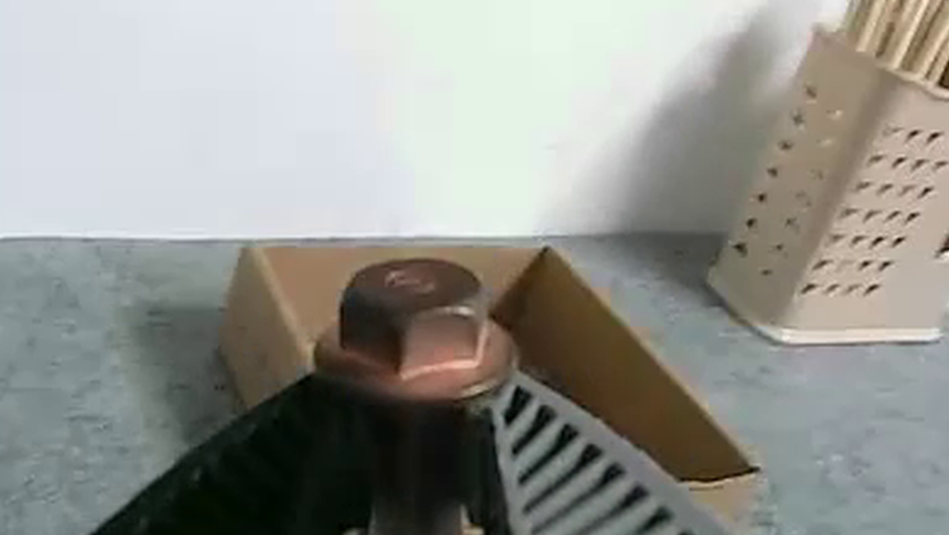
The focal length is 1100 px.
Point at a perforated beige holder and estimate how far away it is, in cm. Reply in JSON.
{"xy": [896, 197], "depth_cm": 62.2}
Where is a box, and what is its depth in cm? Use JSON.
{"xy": [614, 354], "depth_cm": 50.3}
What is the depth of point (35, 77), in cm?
47.1
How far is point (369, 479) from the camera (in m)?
0.12
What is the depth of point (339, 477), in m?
0.11
